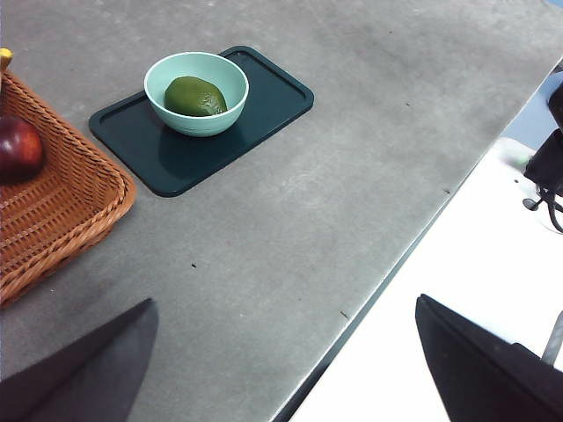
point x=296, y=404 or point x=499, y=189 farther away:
Point x=499, y=189.
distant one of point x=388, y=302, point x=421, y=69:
Point x=421, y=69.
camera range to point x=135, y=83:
0.552 meters.
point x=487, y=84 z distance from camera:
0.644 meters.
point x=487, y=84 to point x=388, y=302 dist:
0.436 meters.
